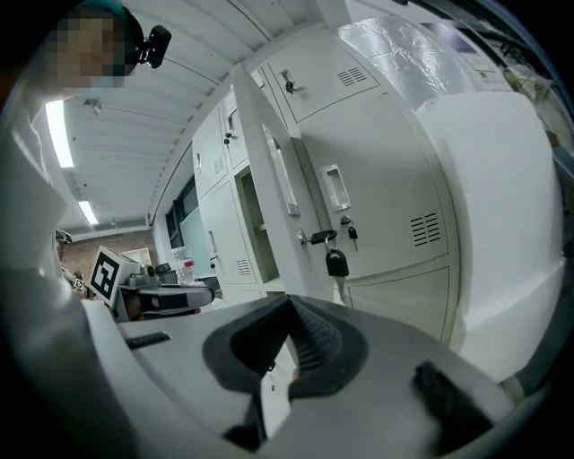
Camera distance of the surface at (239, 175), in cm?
48.7
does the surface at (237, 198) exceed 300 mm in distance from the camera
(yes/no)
Yes.
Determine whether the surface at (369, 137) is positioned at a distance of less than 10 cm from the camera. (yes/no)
No.
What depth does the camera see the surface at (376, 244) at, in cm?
27.2
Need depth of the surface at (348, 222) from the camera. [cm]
29.0
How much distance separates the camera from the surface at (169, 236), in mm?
2962
